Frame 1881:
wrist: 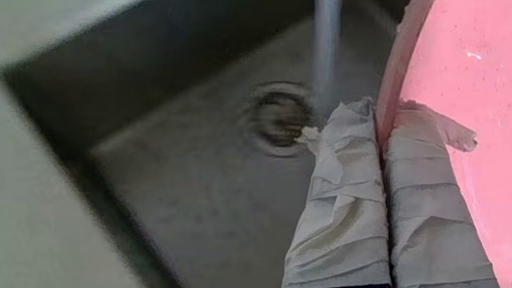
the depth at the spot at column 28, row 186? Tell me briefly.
Depth: 42.4cm.
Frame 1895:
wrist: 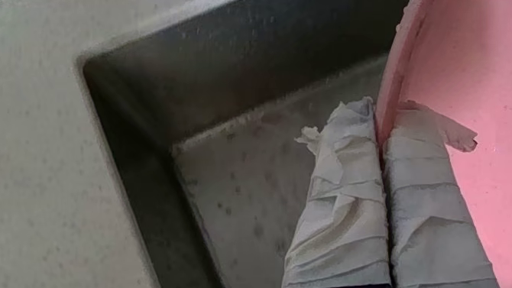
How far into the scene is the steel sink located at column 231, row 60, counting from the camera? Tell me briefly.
It's 54.4cm away.
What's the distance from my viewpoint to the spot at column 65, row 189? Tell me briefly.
The depth is 40.3cm.
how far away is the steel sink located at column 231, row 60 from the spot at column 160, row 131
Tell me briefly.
12.6cm or so.
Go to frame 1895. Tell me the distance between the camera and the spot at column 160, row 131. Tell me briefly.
The camera is 60.0cm from the spot at column 160, row 131.
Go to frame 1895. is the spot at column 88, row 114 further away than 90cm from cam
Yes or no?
no
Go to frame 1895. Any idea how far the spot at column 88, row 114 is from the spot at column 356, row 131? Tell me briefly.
Approximately 35.5cm.
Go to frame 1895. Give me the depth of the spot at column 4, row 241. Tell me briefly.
Depth: 39.1cm.
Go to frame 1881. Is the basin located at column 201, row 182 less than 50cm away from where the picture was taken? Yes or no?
no
